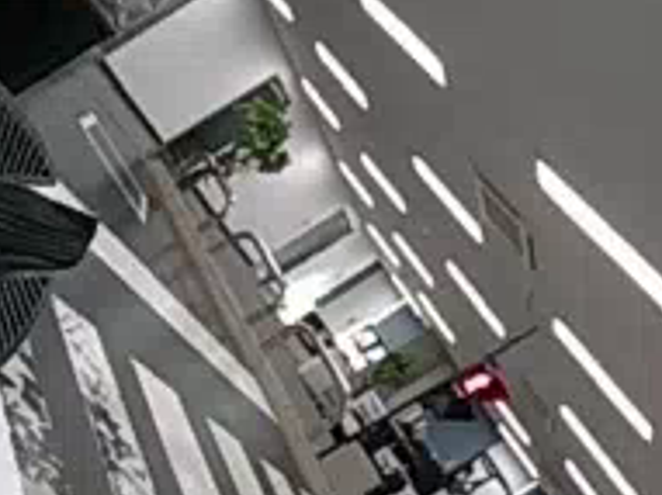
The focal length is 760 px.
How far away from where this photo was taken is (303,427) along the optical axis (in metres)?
7.044

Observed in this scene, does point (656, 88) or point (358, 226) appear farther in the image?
point (358, 226)

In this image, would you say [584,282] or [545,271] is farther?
[545,271]

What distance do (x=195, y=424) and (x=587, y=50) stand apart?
2926 millimetres

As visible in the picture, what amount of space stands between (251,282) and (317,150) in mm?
1674

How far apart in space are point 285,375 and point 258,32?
3740 millimetres

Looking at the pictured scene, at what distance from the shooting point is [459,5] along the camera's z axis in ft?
15.170

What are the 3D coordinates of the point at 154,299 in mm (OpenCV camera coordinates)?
(-1245, 361, 5226)

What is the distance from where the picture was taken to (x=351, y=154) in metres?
8.512

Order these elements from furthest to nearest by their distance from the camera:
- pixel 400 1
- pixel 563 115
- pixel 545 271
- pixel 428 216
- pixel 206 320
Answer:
pixel 428 216 → pixel 206 320 → pixel 545 271 → pixel 400 1 → pixel 563 115

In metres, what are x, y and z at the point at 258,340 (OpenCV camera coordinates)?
(-0.761, 0.954, 7.737)

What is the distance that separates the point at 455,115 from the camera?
582.8 cm

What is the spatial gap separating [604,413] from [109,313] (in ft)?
15.404

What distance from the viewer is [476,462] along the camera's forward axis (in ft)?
33.079

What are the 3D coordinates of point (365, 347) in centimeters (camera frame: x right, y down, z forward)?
(36.4, 110.5, 841.7)

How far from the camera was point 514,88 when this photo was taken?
4600mm

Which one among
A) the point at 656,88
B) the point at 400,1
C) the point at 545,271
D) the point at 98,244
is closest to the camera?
the point at 656,88

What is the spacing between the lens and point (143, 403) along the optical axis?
3.659 metres

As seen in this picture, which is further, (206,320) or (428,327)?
(428,327)

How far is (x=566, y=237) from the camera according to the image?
17.485ft

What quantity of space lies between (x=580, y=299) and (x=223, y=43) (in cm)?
470.9

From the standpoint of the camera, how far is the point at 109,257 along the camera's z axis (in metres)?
4.744

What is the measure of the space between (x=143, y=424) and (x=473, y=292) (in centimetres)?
521.0
